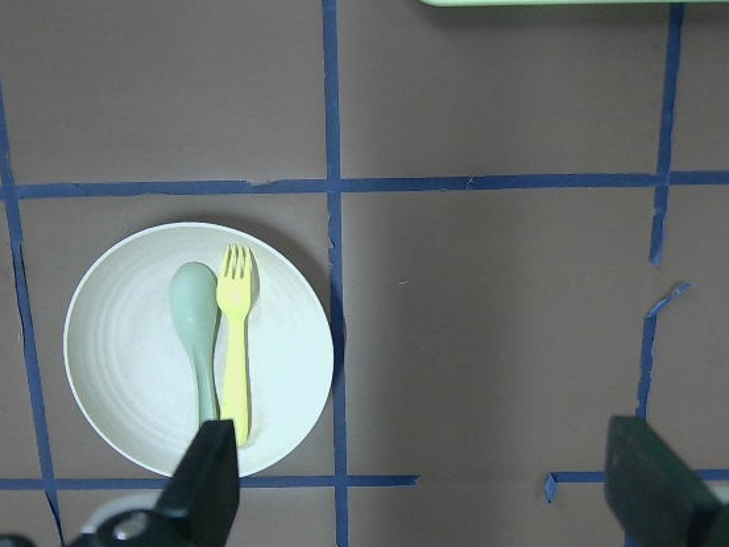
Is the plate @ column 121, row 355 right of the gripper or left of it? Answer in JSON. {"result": "left"}
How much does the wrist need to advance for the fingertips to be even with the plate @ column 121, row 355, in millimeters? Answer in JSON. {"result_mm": 301}
